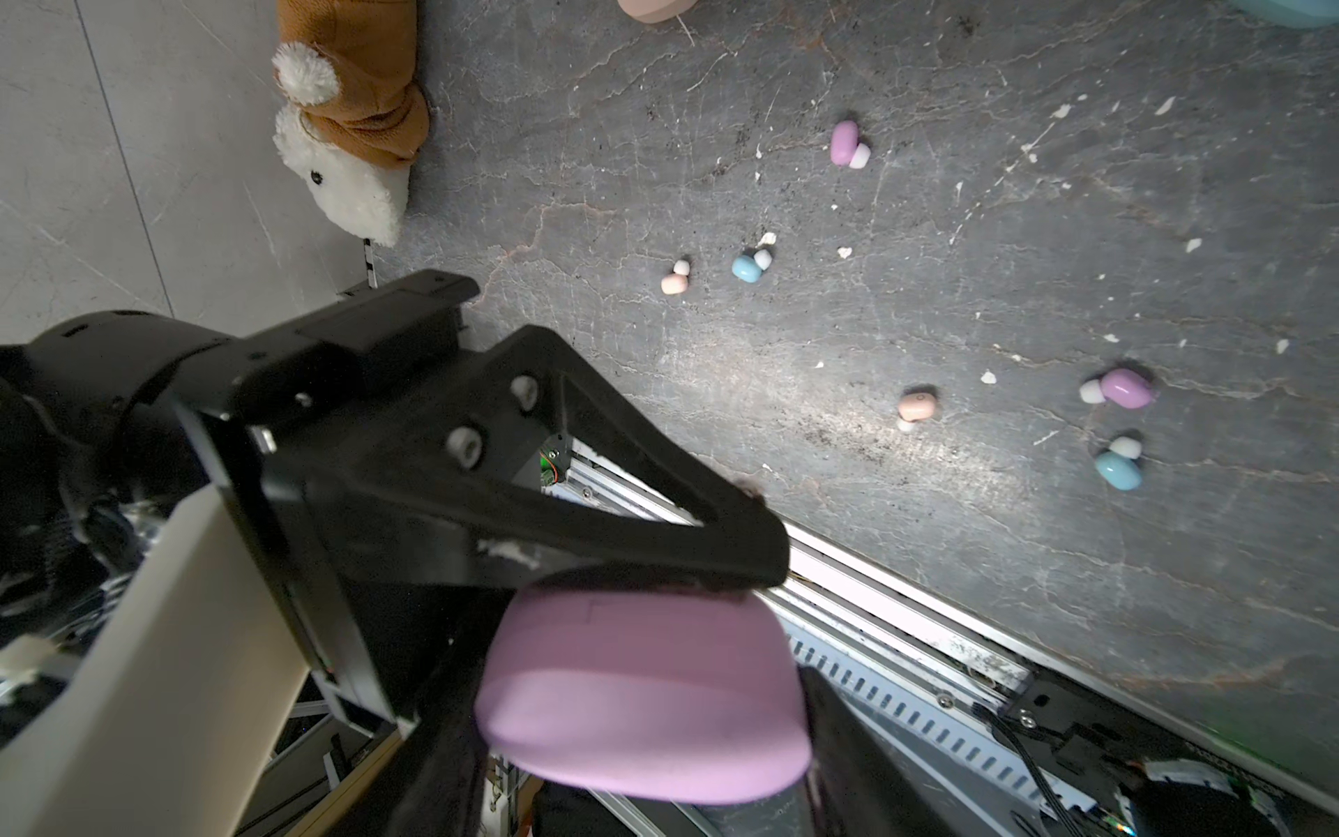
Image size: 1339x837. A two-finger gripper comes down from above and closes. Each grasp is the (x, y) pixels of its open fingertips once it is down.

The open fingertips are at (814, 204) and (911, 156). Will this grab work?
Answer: No

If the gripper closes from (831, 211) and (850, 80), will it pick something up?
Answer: Yes

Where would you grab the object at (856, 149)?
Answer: [[818, 166], [887, 130]]

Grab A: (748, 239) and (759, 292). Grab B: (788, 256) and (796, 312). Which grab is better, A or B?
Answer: A

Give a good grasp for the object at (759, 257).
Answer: [[748, 236], [764, 293]]

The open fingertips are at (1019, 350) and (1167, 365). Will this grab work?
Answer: No

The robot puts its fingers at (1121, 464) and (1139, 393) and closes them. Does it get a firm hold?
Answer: No

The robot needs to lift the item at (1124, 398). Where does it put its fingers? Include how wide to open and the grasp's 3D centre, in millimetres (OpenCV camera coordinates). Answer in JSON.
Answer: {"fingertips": [[1106, 419], [1119, 345]], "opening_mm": 39, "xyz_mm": [257, -19, 254]}

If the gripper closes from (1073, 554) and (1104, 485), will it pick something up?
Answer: No

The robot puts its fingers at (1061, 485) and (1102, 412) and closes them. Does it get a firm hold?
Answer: No

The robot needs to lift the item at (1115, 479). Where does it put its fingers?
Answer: [[1057, 453], [1178, 476]]

